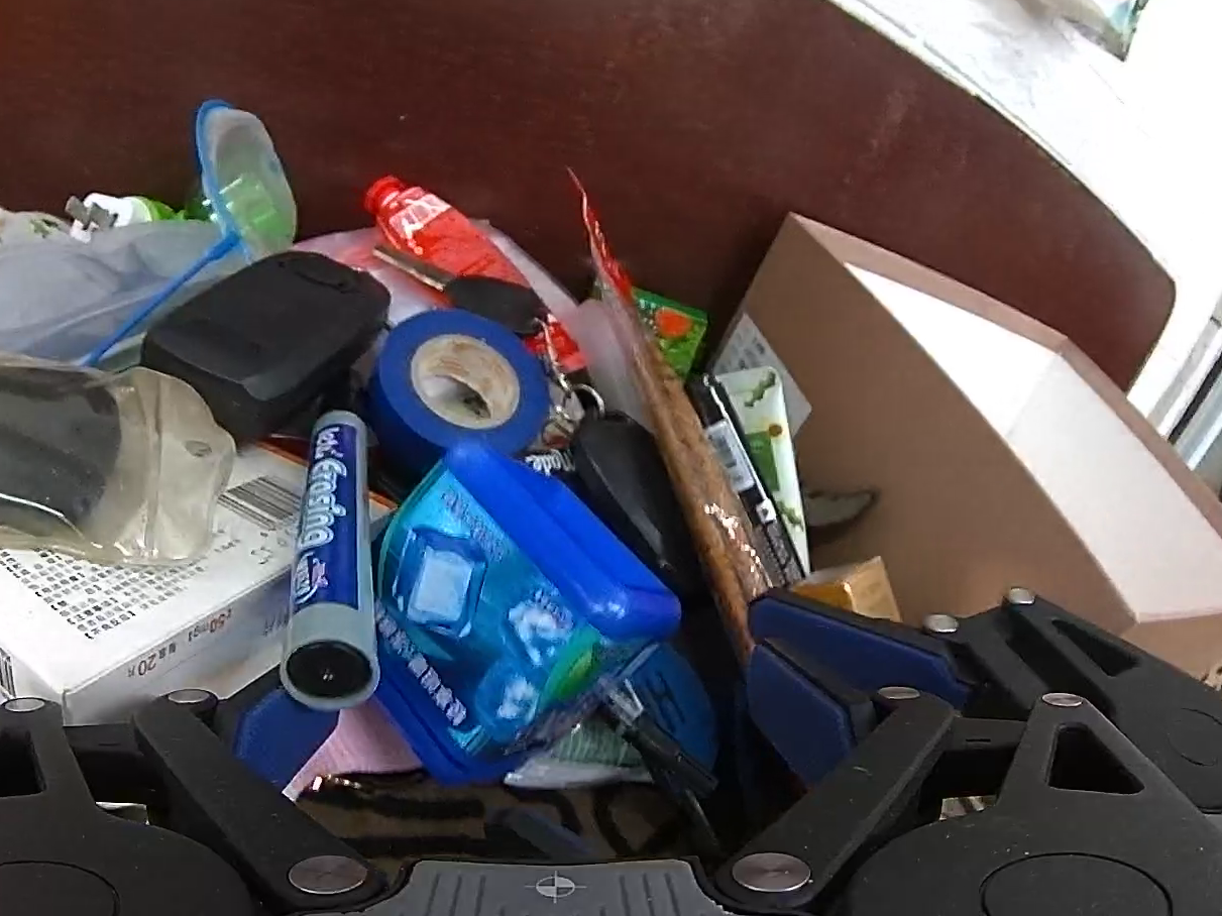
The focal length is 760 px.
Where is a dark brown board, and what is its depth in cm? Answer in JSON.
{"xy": [519, 41], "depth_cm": 28.9}
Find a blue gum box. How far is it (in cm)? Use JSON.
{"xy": [519, 596], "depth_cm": 14.3}
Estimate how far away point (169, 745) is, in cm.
8.0
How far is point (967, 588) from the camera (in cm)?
23.6
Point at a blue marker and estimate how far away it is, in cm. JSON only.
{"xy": [333, 555], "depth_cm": 13.7}
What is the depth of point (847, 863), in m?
0.06
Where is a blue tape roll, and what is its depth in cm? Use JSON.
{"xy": [462, 384], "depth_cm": 23.0}
